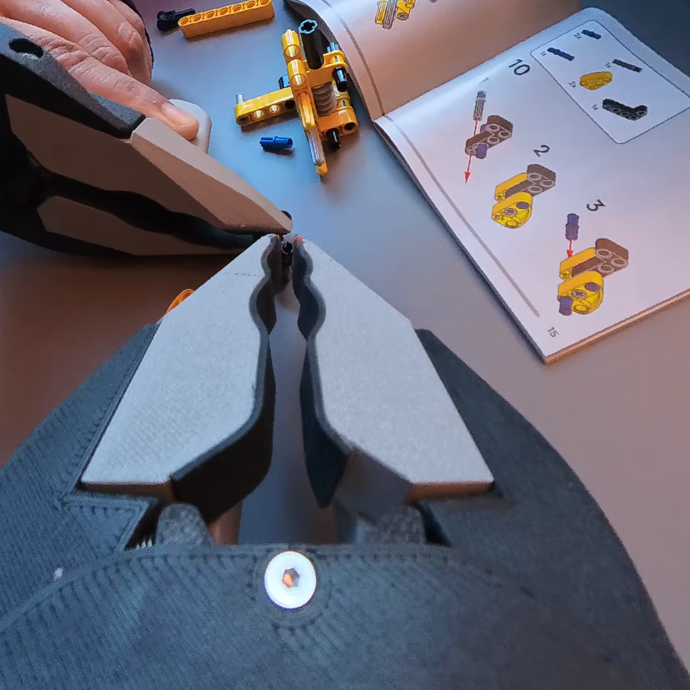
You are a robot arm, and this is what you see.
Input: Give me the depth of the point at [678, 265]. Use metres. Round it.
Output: 0.15 m
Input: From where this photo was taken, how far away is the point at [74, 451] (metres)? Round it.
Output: 0.07 m
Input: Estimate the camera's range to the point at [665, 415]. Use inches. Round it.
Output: 6 in
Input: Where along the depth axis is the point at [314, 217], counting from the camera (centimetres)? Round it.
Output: 18 cm
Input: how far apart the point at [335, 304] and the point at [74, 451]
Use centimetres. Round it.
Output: 6 cm
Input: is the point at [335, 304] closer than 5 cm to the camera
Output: nope
